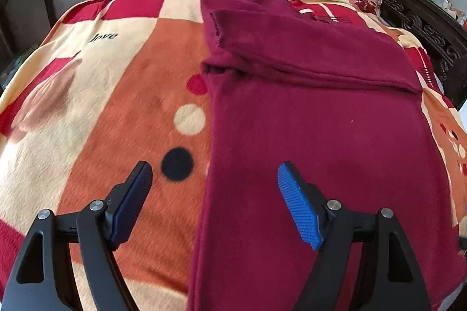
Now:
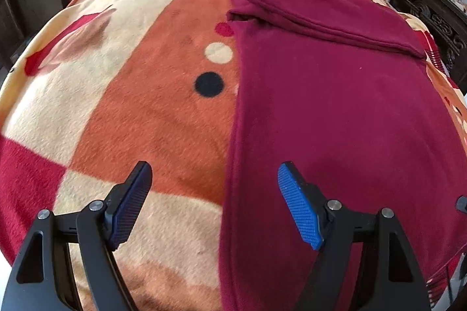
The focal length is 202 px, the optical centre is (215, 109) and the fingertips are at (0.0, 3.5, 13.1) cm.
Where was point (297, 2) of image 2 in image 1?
[282, 44]
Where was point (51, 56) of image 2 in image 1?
[22, 113]
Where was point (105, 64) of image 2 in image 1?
[70, 137]
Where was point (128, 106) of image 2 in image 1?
[94, 192]
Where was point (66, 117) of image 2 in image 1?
[38, 197]
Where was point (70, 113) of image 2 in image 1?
[42, 193]
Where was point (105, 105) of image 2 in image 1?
[72, 189]
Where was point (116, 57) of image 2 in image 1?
[81, 128]
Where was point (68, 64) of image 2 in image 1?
[34, 134]
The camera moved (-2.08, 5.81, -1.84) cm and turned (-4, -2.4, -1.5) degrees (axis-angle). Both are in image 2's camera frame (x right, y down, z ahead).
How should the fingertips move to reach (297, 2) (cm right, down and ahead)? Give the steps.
Match in image 1: (282, 44)
Lens distortion: too large to triangulate
Estimated depth ≈ 25.2 cm
Right of the camera ≈ 12.2 cm
Down from the camera ≈ -16.0 cm
From the fingertips = (right, down, depth) - fingertips = (12.2, -16.0, 25.2) - (0.0, 3.5, 13.1) = (12.2, -19.5, 12.1) cm
Between the fingers? no
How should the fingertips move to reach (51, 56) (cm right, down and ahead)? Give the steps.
Match in image 1: (22, 113)
Lens distortion: too large to triangulate
Estimated depth ≈ 19.2 cm
Right of the camera ≈ -21.5 cm
Down from the camera ≈ -7.0 cm
From the fingertips = (right, down, depth) - fingertips = (-21.5, -7.0, 19.2) - (0.0, 3.5, 13.1) = (-21.5, -10.5, 6.1) cm
Between the fingers? no
